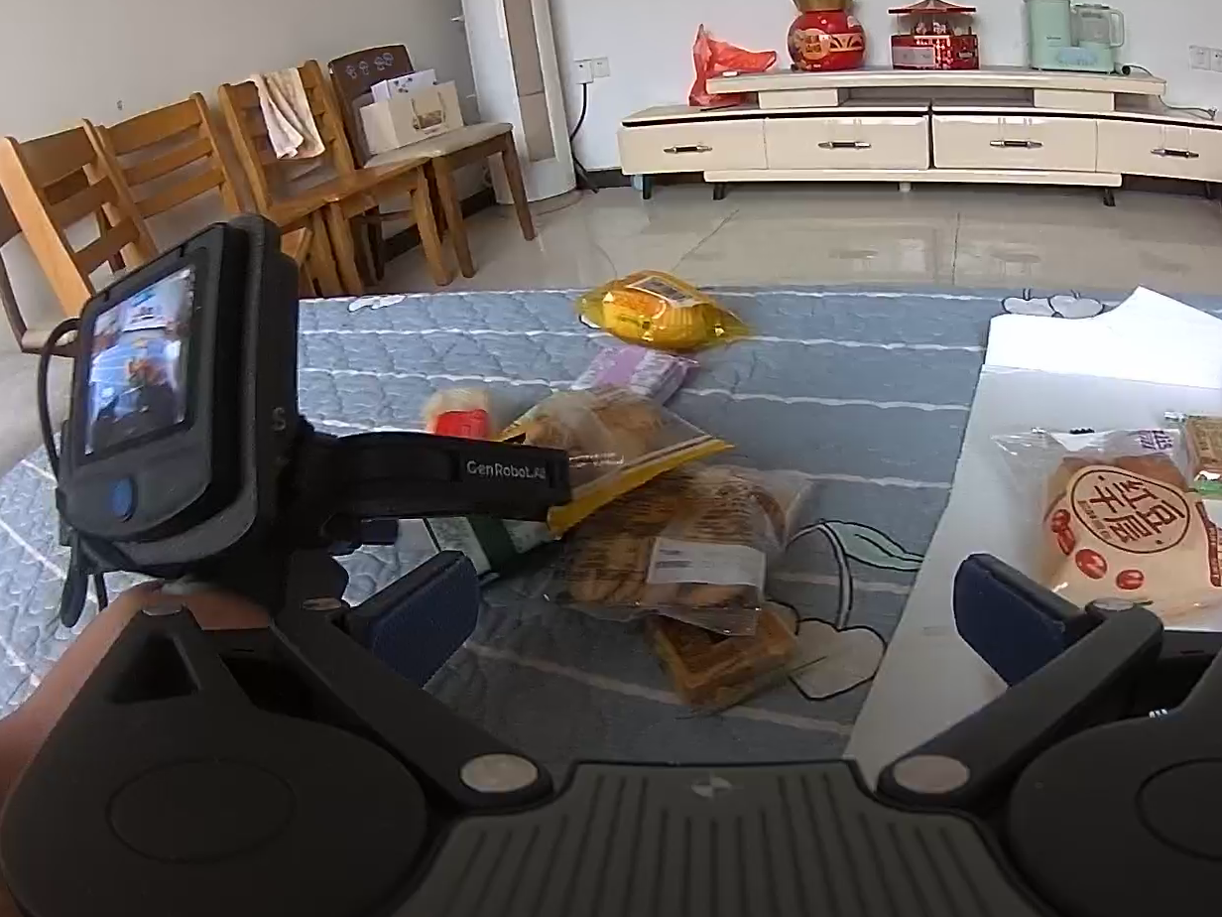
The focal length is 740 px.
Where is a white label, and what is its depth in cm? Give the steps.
Pixel: (673, 561)
Edge pixels: (650, 560), (764, 565)
Apparent size = √((764 − 650)² + (565 − 560)²) = 114 px
True size ≈ 3.8 cm
Distance = focal length × true size ÷ apparent size = 740 × 3.8 ÷ 114 = 24.7 cm
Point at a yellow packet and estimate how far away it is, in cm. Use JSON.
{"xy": [658, 310], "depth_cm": 42.7}
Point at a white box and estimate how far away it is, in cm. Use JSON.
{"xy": [410, 117], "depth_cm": 208.5}
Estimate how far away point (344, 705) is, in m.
0.063
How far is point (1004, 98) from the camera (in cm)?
216.9
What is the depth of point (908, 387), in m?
0.383
